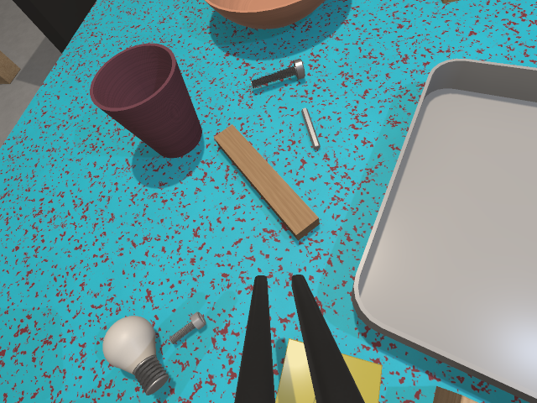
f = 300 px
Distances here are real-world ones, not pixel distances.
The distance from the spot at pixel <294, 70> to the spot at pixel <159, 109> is 14.6cm.
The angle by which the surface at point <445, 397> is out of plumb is 0°.
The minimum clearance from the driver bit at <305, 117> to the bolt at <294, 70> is 4.0cm.
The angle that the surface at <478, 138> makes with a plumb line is 90°.
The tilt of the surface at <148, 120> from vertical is 8°.
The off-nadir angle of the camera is 29°.
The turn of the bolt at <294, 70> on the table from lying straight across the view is 12°.
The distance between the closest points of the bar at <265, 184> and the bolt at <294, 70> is 5.2cm.
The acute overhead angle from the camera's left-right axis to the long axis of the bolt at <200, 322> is 35°.
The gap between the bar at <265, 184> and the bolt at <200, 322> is 9.2cm.
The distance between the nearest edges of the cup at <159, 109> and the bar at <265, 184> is 2.1cm.
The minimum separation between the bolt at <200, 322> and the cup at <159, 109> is 15.1cm.
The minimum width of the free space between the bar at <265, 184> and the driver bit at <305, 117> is 4.2cm.
